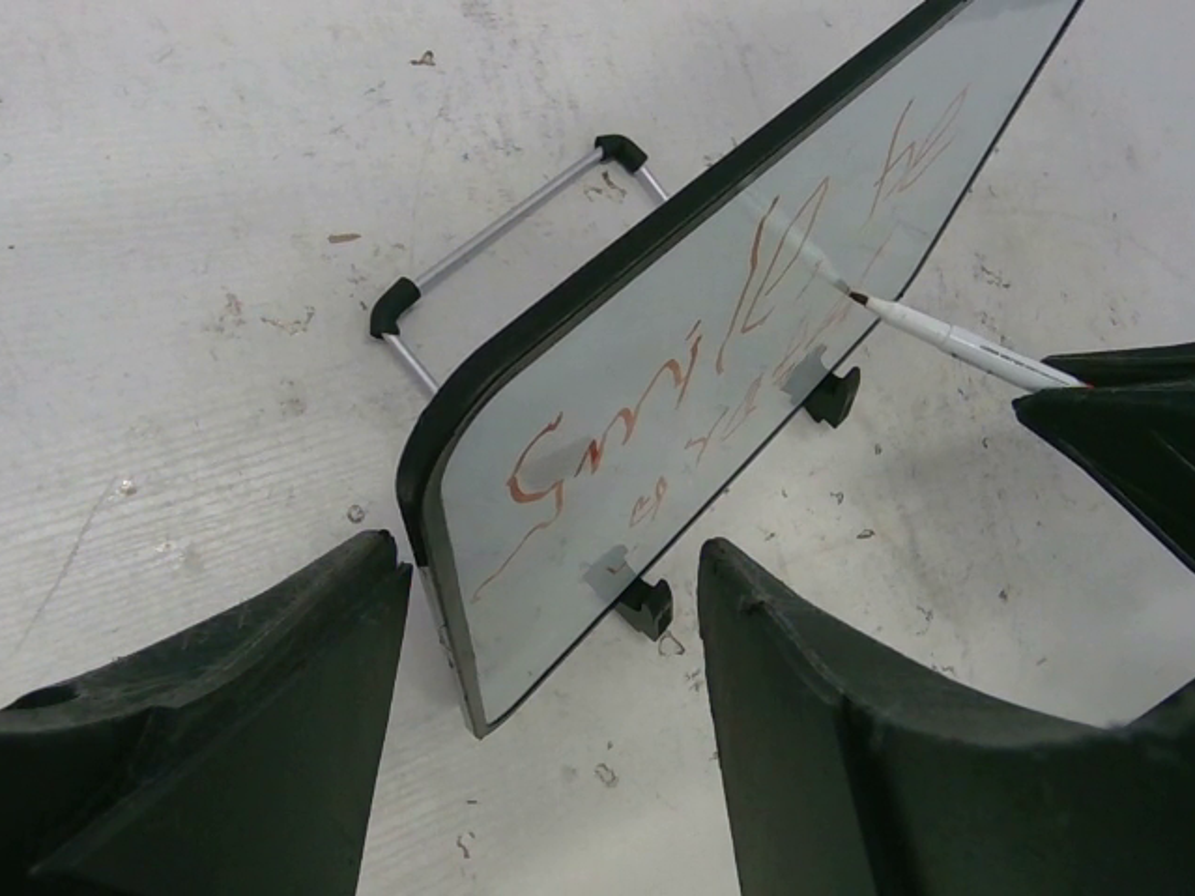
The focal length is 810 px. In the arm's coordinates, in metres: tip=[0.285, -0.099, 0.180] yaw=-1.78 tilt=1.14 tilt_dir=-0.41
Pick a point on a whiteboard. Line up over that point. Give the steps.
Whiteboard: pixel (608, 412)
Going straight down, the gripper lands at: (512, 558)
Offset right in the image ≈ 0.013 m
Offset up in the image ≈ 0.027 m
Image right, in the arm's axes = (cos(yaw), sin(yaw)) = (cos(-1.78), sin(-1.78)) = (-0.208, -0.978)
Image up, in the arm's axes = (-sin(yaw), cos(yaw)) = (0.978, -0.208)
Move = offset right × image right + offset up × image up = 0.013 × (-0.208, -0.978) + 0.027 × (0.978, -0.208) = (0.024, -0.018) m
Target = tip + move = (0.285, -0.099) + (0.024, -0.018) = (0.309, -0.117) m
Length of the move = √(0.024² + (-0.018)²) = 0.030 m
Lined up before moving (within 0.02 m)? 0.030 ≥ 0.02, so no
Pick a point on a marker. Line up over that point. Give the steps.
Marker: pixel (1031, 375)
Going straight down, the gripper lands at: (512, 558)
Offset right in the image ≈ 0.188 m
Offset up in the image ≈ 0.071 m
Image right, in the arm's axes = (cos(yaw), sin(yaw)) = (cos(-1.78), sin(-1.78)) = (-0.208, -0.978)
Image up, in the arm's axes = (-sin(yaw), cos(yaw)) = (0.978, -0.208)
Move = offset right × image right + offset up × image up = 0.188 × (-0.208, -0.978) + 0.071 × (0.978, -0.208) = (0.030, -0.199) m
Target = tip + move = (0.285, -0.099) + (0.030, -0.199) = (0.315, -0.298) m
Length of the move = √(0.030² + (-0.199)²) = 0.201 m
Lined up before moving (within 0.02 m)? 0.201 ≥ 0.02, so no
